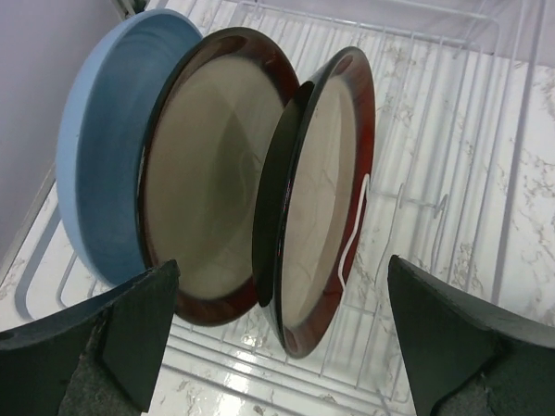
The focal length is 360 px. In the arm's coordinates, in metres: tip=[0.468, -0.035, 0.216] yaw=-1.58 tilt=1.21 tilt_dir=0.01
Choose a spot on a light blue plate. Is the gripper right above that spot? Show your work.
Light blue plate: at (117, 133)
Spot straight below the gripper: (285, 277)
Error right in the image ~ -0.100 m
Error up in the image ~ 0.089 m
Image right, in the arm's axes = (cos(yaw), sin(yaw)) = (cos(-1.58), sin(-1.58)) = (-0.009, -1.000)
Image up, in the arm's axes = (-sin(yaw), cos(yaw)) = (1.000, -0.009)
Move = error right * image right + error up * image up = -0.100 * (-0.009, -1.000) + 0.089 * (1.000, -0.009) = (0.090, 0.099) m
Target = tip + move = (0.468, -0.035) + (0.090, 0.099) = (0.558, 0.064) m
Distance to move = sqrt(0.090**2 + 0.099**2) = 0.134 m
Lined up (within 0.02 m)? 0.134 >= 0.02, so no
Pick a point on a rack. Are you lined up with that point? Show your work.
Rack: at (444, 157)
Spot straight below the gripper: (285, 277)
Error right in the image ~ 0.152 m
Error up in the image ~ 0.151 m
Image right, in the arm's axes = (cos(yaw), sin(yaw)) = (cos(-1.58), sin(-1.58)) = (-0.009, -1.000)
Image up, in the arm's axes = (-sin(yaw), cos(yaw)) = (1.000, -0.009)
Move = error right * image right + error up * image up = 0.152 * (-0.009, -1.000) + 0.151 * (1.000, -0.009) = (0.150, -0.153) m
Target = tip + move = (0.468, -0.035) + (0.150, -0.153) = (0.618, -0.188) m
Distance to move = sqrt(0.150**2 + (-0.153)**2) = 0.214 m
Lined up (within 0.02 m)? 0.214 >= 0.02, so no
